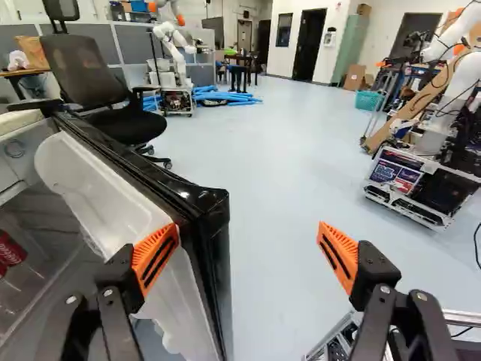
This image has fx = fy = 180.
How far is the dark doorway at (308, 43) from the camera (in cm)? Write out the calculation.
True size ≈ 76.3 cm
Endpoints: (297, 41), (319, 46)
Size in the image = √((319 − 297)² + (46 − 41)²) = 23 px
Depth = focal length × true size ÷ size in the image = 180 × 76.3 ÷ 23 = 597.1 cm
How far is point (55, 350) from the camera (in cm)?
7.4
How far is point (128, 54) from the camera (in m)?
2.791
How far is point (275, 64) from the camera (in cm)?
710.0
